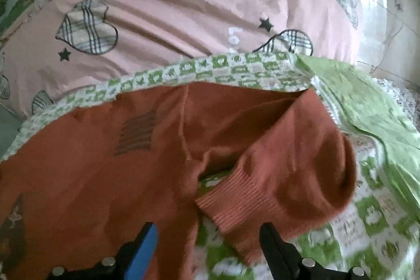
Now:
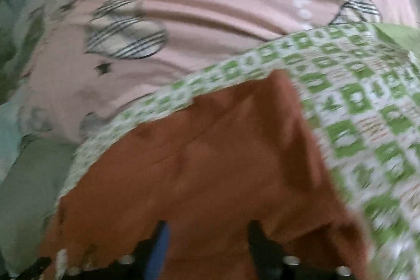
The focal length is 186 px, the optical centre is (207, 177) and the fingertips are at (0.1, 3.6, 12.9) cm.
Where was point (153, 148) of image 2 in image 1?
[82, 129]
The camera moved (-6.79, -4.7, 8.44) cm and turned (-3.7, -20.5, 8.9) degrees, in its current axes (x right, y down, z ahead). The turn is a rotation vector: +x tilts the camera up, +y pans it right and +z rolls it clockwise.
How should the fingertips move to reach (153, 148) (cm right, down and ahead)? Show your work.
Same point in image 1: (82, 129)
Lens distortion: too large to triangulate
Depth by eye ~ 31.9 cm
Right of the camera ~ -9.7 cm
Down from the camera ~ -5.2 cm
From the fingertips = (right, down, depth) - fingertips = (-9.7, -5.2, 31.9) - (0.1, 3.6, 12.9) = (-9.8, -8.8, 19.0) cm
If I closed now, would that point be between the fingertips? no
